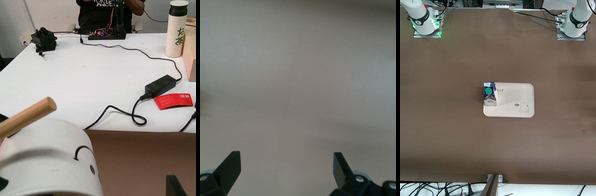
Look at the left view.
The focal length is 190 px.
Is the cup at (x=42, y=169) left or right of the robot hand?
Left, as far as I can tell.
